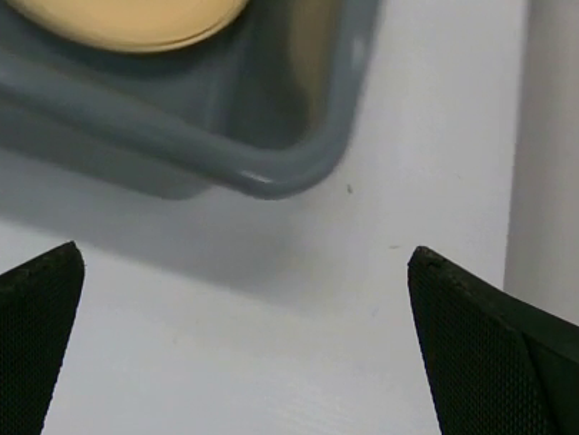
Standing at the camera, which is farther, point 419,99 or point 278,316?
point 419,99

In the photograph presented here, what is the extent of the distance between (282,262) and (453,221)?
0.166 metres

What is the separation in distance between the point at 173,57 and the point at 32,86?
0.631 ft

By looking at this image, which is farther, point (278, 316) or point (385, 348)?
point (385, 348)

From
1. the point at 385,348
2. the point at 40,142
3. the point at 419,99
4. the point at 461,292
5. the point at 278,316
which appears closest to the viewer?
the point at 461,292

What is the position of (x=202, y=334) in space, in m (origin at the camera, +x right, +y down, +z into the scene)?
(-0.055, 0.073, 0.358)

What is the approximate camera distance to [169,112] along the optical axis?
376mm

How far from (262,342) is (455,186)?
8.76 inches

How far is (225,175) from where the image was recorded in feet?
0.772

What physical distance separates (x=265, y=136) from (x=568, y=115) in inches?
13.54

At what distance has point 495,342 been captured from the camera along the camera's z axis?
3.68 inches

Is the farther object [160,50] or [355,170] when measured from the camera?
[355,170]

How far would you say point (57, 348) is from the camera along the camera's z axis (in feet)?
0.431

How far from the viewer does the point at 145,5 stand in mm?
374

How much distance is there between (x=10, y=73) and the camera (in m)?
0.204

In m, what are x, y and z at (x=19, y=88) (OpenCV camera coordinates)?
(-0.103, -0.049, 0.206)

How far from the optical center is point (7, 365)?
0.106 m

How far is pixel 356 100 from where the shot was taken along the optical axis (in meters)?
0.269

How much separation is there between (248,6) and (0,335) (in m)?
0.366

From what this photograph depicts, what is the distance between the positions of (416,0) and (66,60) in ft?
1.077

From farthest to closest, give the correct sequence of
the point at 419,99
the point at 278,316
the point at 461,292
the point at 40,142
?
1. the point at 419,99
2. the point at 278,316
3. the point at 40,142
4. the point at 461,292

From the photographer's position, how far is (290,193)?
24.5 cm

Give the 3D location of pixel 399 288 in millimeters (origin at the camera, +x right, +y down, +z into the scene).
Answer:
(83, 53, 435)
